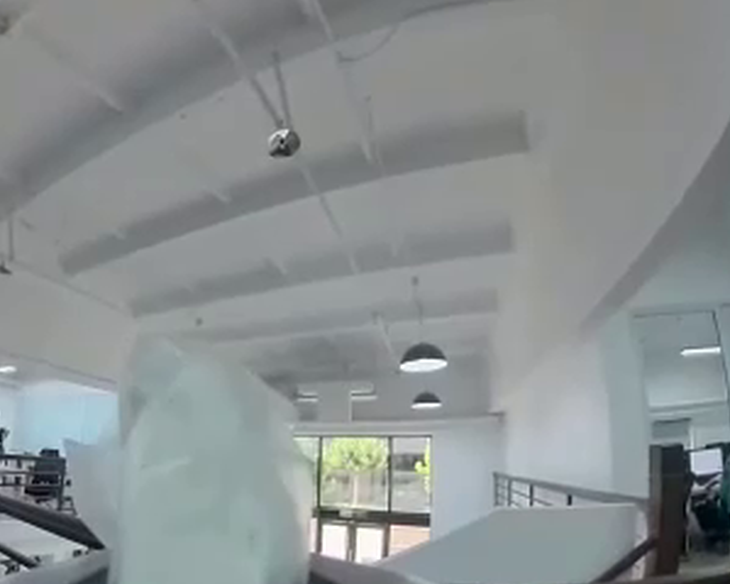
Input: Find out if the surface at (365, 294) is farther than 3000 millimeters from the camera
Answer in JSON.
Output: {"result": true}
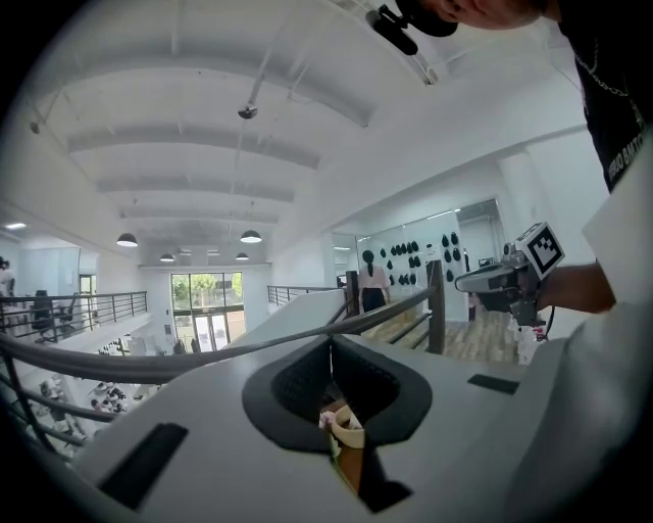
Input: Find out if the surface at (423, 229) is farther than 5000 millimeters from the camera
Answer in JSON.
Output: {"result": false}
